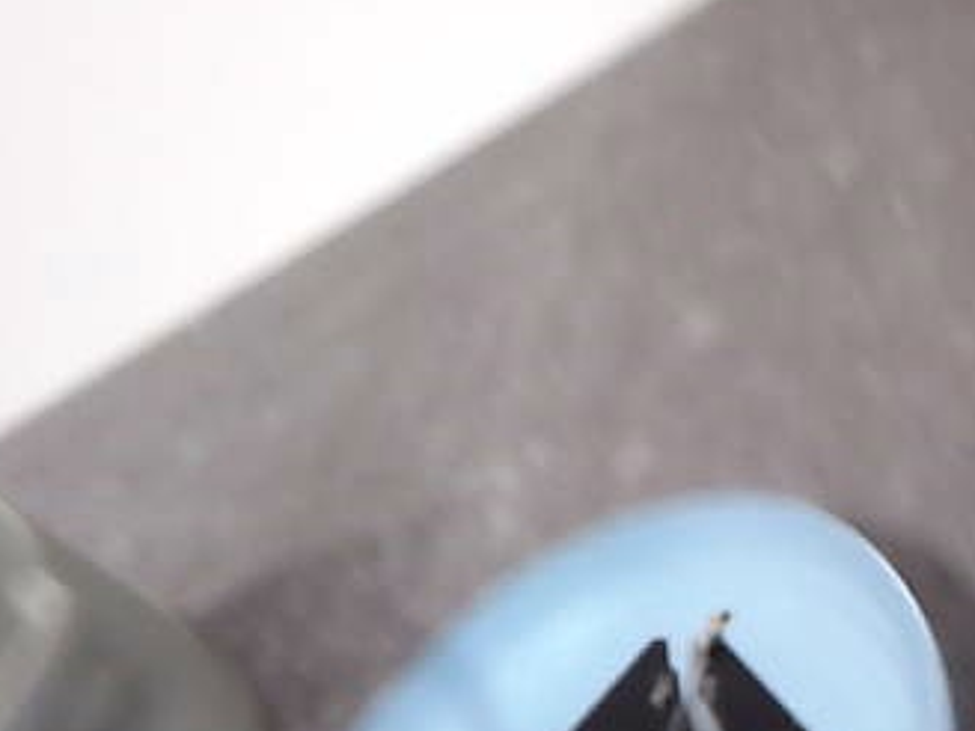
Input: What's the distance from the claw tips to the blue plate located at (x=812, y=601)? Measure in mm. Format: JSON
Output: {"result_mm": 211}
